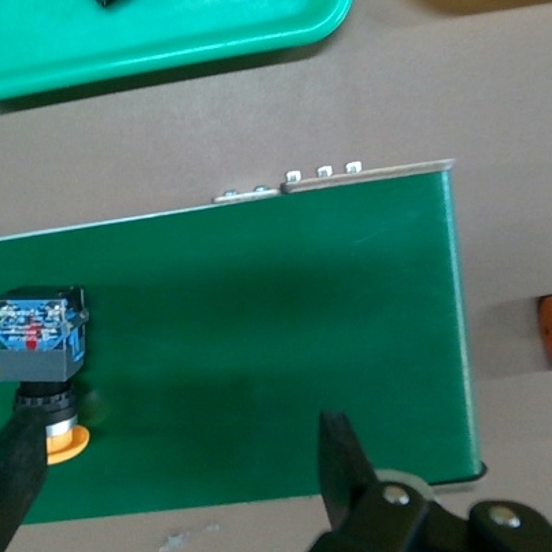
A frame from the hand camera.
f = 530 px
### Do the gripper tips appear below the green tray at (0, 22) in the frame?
Yes.

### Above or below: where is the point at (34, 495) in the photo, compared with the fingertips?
In the photo, the point at (34, 495) is below the fingertips.

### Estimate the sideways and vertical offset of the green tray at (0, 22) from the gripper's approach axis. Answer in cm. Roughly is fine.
The gripper should go 12 centimetres to the left and 17 centimetres up.

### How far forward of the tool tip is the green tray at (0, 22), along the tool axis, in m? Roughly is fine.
Around 0.18 metres forward.

